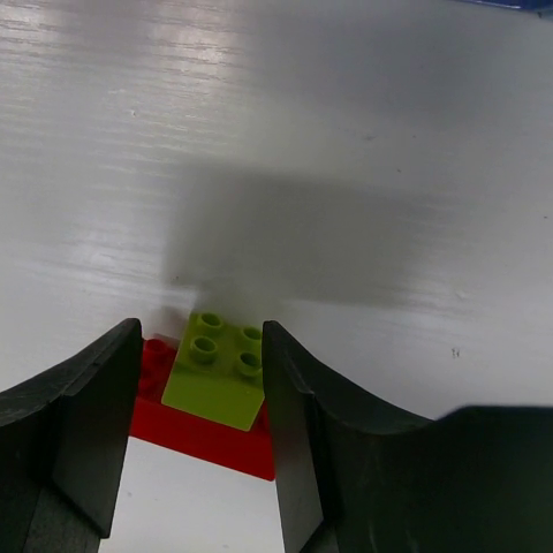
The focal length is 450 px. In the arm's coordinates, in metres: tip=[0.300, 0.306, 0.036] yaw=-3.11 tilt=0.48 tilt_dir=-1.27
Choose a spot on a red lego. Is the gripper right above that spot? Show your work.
Red lego: pixel (167, 426)
Going straight down, the gripper lands at: (203, 320)
Gap right in the picture ≈ -0.009 m
Gap up in the picture ≈ -0.031 m
Picture right, in the arm's axes = (cos(yaw), sin(yaw)) = (cos(-3.11), sin(-3.11)) = (-1.000, -0.032)
Picture up, in the arm's axes = (-sin(yaw), cos(yaw)) = (0.032, -1.000)
Move = gap right × picture right + gap up × picture up = -0.009 × (-1.000, -0.032) + (-0.031) × (0.032, -1.000) = (0.008, 0.031) m
New position = tip + move = (0.300, 0.306) + (0.008, 0.031) = (0.308, 0.337) m
Distance to move = √(0.008² + 0.031²) = 0.032 m
Lined up (within 0.02 m)? 0.032 ≥ 0.02, so no
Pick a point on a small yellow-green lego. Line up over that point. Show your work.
Small yellow-green lego: pixel (216, 385)
Going straight down, the gripper lands at: (203, 320)
Gap right in the picture ≈ 0.008 m
Gap up in the picture ≈ -0.013 m
Picture right, in the arm's axes = (cos(yaw), sin(yaw)) = (cos(-3.11), sin(-3.11)) = (-1.000, -0.032)
Picture up, in the arm's axes = (-sin(yaw), cos(yaw)) = (0.032, -1.000)
Move = gap right × picture right + gap up × picture up = 0.008 × (-1.000, -0.032) + (-0.013) × (0.032, -1.000) = (-0.008, 0.013) m
New position = tip + move = (0.300, 0.306) + (-0.008, 0.013) = (0.292, 0.319) m
Distance to move = √((-0.008)² + 0.013²) = 0.015 m
Already lined up (within 0.02 m)? 0.015 < 0.02, so yes
